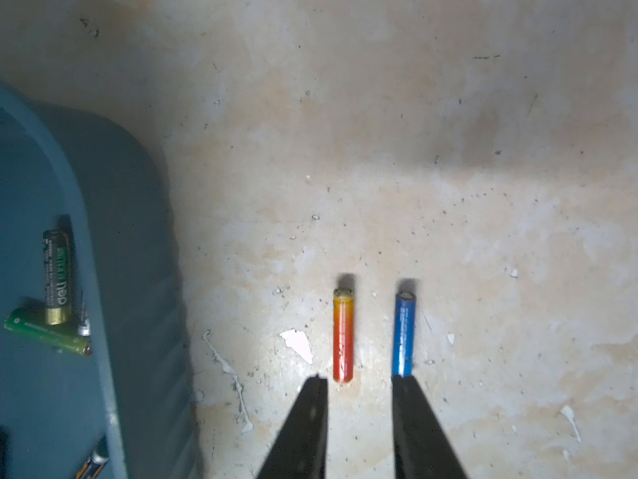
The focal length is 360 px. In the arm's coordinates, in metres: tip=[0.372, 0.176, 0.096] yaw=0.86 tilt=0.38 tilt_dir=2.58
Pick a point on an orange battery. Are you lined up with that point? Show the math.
Orange battery: at (342, 295)
Going straight down, the gripper lands at: (354, 294)
Error right in the image ~ -0.006 m
Error up in the image ~ 0.000 m
Image right, in the arm's axes = (cos(yaw), sin(yaw)) = (cos(0.86), sin(0.86)) = (0.652, 0.758)
Image up, in the arm's axes = (-sin(yaw), cos(yaw)) = (-0.758, 0.652)
Move = error right * image right + error up * image up = -0.006 * (0.652, 0.758) + 0.000 * (-0.758, 0.652) = (-0.004, -0.005) m
Goal = tip + move = (0.372, 0.176) + (-0.004, -0.005) = (0.368, 0.171) m
Distance to move = sqrt((-0.004)**2 + (-0.005)**2) = 0.006 m
Lined up (within 0.02 m)? 0.006 < 0.02, so yes
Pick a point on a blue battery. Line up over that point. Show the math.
Blue battery: at (405, 299)
Going straight down, the gripper lands at: (354, 294)
Error right in the image ~ 0.024 m
Error up in the image ~ -0.002 m
Image right, in the arm's axes = (cos(yaw), sin(yaw)) = (cos(0.86), sin(0.86)) = (0.652, 0.758)
Image up, in the arm's axes = (-sin(yaw), cos(yaw)) = (-0.758, 0.652)
Move = error right * image right + error up * image up = 0.024 * (0.652, 0.758) + (-0.002) * (-0.758, 0.652) = (0.017, 0.017) m
Goal = tip + move = (0.372, 0.176) + (0.017, 0.017) = (0.389, 0.193) m
Distance to move = sqrt(0.017**2 + 0.017**2) = 0.024 m
Lined up before the move (within 0.02 m)? 0.024 >= 0.02, so no
